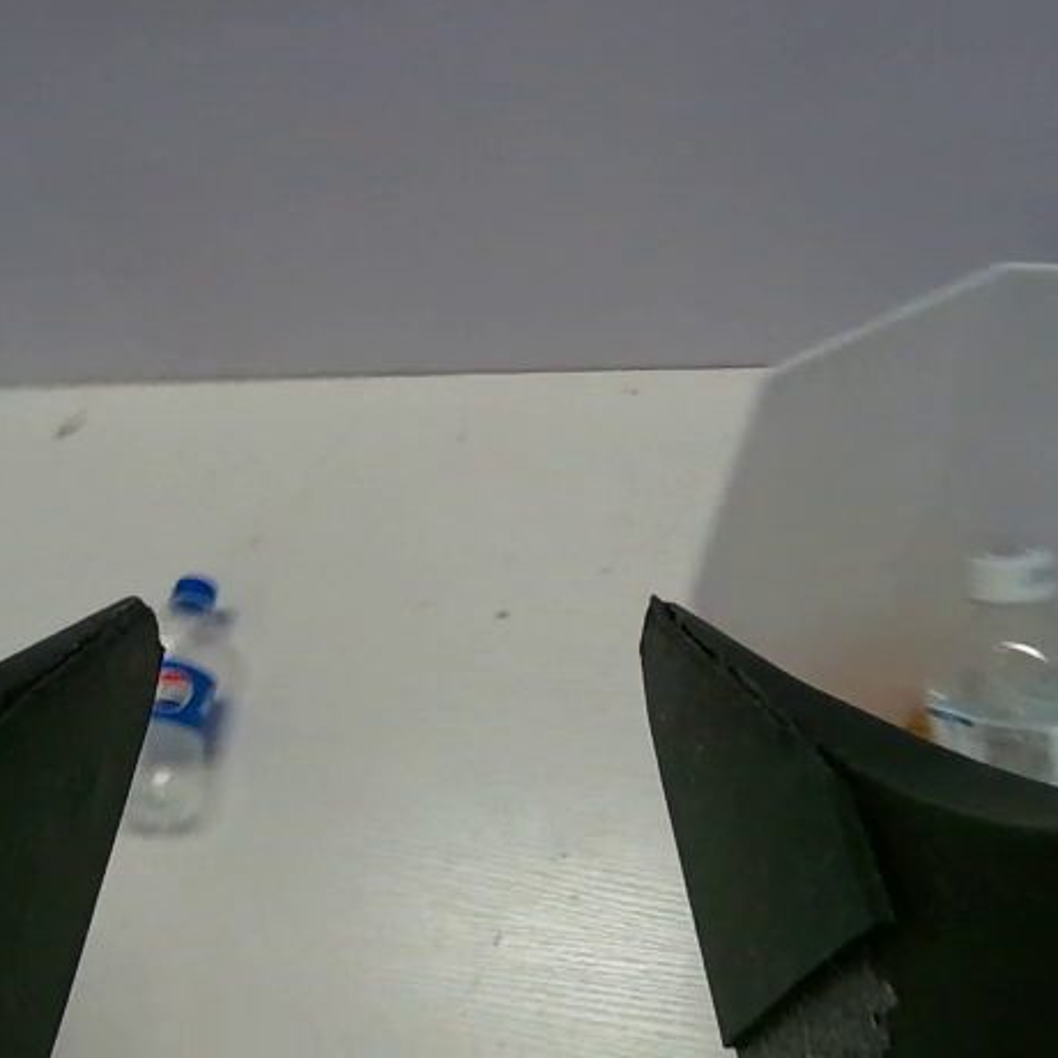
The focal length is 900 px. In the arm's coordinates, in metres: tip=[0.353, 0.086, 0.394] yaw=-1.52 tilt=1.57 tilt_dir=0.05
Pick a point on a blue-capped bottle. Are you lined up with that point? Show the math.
Blue-capped bottle: pixel (198, 695)
Spot straight below the gripper: (628, 1034)
Error right in the picture ~ -0.239 m
Error up in the picture ~ 0.189 m
Picture right, in the arm's axes = (cos(yaw), sin(yaw)) = (cos(-1.52), sin(-1.52)) = (0.051, -0.999)
Picture up, in the arm's axes = (-sin(yaw), cos(yaw)) = (0.999, 0.051)
Move = error right * picture right + error up * picture up = -0.239 * (0.051, -0.999) + 0.189 * (0.999, 0.051) = (0.177, 0.248) m
Goal = tip + move = (0.353, 0.086) + (0.177, 0.248) = (0.530, 0.334) m
Length of the move = sqrt(0.177**2 + 0.248**2) = 0.305 m
Lined up (within 0.02 m)? 0.305 >= 0.02, so no
